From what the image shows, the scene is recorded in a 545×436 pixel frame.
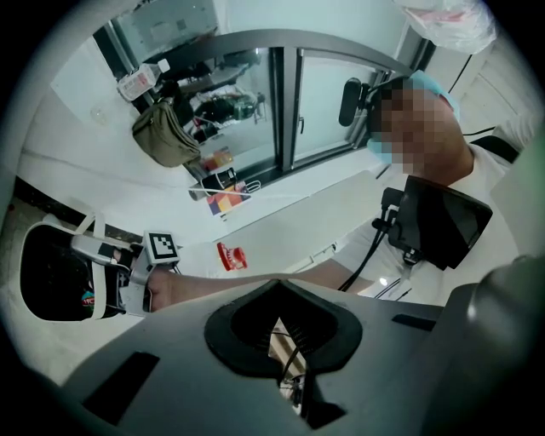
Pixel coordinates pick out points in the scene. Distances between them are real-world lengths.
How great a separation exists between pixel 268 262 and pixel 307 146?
1.02 meters

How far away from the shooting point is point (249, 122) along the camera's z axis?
2.353ft

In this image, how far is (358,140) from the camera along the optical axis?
1053 mm

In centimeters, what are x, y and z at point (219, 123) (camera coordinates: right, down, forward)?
(-32.5, -56.9, 62.8)

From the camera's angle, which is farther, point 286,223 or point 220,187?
point 286,223

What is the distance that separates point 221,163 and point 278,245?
0.79 metres

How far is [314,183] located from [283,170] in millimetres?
291

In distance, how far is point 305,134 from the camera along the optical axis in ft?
2.92

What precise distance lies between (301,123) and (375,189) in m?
0.94

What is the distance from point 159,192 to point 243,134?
0.69m

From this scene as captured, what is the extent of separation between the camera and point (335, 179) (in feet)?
3.58

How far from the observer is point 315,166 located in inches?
44.77

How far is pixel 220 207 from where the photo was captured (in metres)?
0.80

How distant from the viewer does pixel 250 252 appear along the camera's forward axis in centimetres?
92.0

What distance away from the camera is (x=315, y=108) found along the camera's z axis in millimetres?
693

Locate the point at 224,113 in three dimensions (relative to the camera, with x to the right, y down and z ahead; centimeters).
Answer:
(-28.4, -60.1, 59.0)

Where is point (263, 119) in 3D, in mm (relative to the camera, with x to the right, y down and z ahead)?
(-69, -656, 728)

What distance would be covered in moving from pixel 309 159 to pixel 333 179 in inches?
11.11

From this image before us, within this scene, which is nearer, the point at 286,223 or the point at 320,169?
the point at 286,223

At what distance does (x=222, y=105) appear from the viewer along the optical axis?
0.54 metres

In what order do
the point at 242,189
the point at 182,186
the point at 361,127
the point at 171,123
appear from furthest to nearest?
the point at 361,127, the point at 242,189, the point at 182,186, the point at 171,123

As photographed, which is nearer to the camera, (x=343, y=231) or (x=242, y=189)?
(x=242, y=189)

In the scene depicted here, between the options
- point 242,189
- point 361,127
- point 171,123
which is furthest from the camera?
point 361,127
